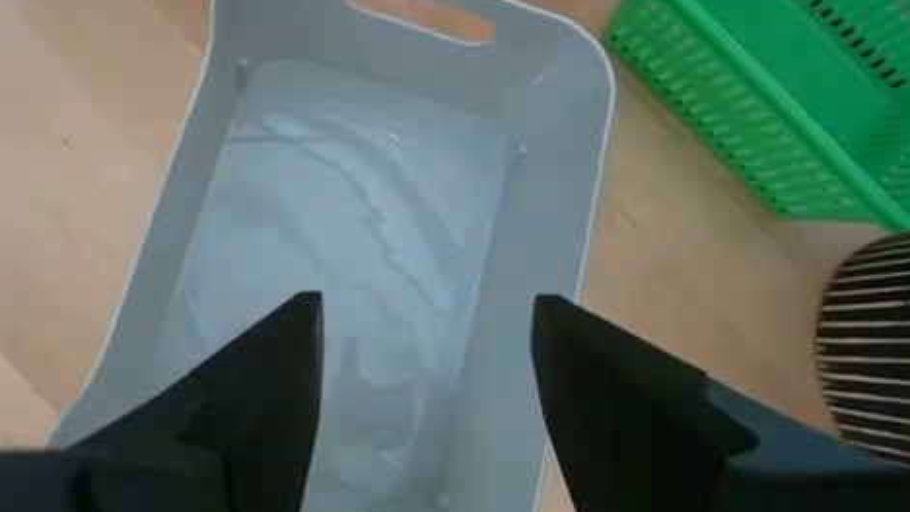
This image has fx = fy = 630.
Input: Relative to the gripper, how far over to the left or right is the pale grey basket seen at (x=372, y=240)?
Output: 1.0 centimetres to the left.
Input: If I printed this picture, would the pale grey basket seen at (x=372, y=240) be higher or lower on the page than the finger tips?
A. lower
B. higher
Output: B
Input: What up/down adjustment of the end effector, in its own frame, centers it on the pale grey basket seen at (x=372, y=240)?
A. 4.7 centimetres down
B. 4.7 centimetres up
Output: A
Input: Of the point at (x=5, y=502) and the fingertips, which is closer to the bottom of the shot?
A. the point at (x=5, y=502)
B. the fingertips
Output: A
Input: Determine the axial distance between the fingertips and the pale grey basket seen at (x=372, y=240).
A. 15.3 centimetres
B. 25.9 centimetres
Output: A
